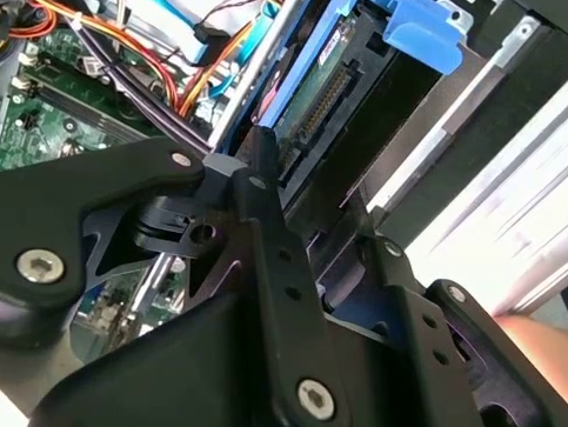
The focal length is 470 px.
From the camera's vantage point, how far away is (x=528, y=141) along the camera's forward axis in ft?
1.24

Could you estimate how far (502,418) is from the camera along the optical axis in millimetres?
101

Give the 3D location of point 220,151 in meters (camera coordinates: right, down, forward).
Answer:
(-0.031, -0.030, 0.223)

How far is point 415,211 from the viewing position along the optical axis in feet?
0.70

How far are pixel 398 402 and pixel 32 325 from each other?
0.199ft

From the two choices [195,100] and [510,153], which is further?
[510,153]

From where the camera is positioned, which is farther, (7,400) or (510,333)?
(510,333)

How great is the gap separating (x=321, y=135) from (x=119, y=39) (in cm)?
16.2

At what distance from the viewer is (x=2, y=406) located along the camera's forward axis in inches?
2.34

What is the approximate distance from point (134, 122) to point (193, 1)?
9.6 centimetres

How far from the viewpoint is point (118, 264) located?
0.10 metres

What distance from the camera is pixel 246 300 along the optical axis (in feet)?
0.27

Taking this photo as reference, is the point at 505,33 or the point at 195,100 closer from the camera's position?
the point at 505,33

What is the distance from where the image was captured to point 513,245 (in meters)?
0.43

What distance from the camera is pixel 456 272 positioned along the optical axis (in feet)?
1.49

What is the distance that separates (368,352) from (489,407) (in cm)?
3.6

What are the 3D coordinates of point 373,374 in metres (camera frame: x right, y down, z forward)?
(0.016, 0.029, 0.085)
